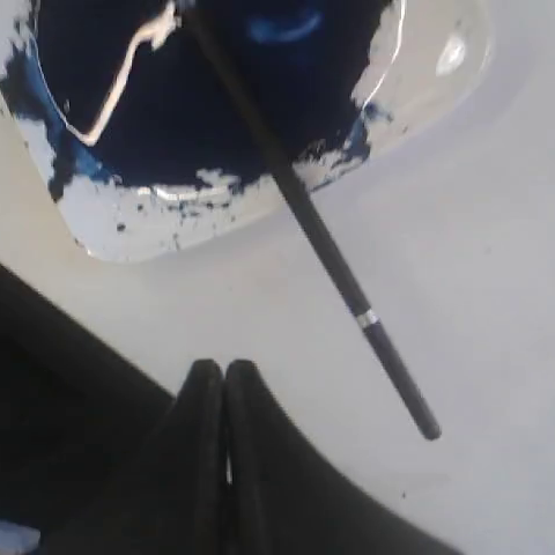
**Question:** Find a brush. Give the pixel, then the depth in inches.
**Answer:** (330, 260), 11.2 inches

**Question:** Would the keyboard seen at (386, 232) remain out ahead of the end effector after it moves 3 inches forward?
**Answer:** I can't spot any keyboard.

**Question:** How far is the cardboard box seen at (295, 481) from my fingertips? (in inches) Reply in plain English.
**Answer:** I don't see a cardboard box.

